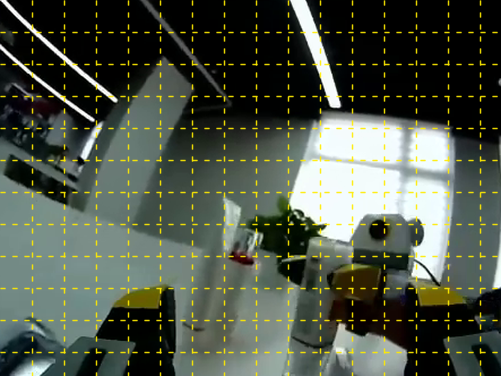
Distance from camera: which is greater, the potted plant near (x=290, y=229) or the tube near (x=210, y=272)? potted plant
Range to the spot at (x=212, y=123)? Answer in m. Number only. 3.90
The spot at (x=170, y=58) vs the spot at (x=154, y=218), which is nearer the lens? spot at (x=170, y=58)
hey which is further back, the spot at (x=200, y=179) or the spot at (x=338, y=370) spot at (x=200, y=179)
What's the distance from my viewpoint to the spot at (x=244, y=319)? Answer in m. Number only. 0.41
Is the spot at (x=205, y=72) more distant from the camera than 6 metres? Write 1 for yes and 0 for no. 0
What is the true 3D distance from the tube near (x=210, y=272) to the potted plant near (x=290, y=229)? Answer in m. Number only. 0.76
